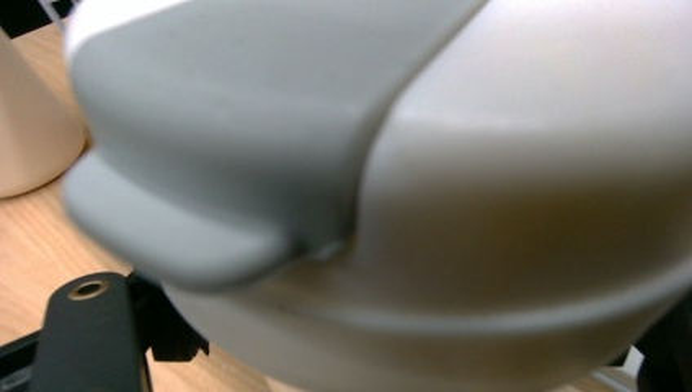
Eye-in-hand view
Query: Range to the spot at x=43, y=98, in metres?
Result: approx. 0.241 metres
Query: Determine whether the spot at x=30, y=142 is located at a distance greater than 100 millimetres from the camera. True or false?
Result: true
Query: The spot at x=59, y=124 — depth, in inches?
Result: approx. 9.8 inches
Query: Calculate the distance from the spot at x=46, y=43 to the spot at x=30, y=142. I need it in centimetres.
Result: approx. 25.7 centimetres
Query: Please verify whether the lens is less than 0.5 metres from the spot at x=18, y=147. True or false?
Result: true
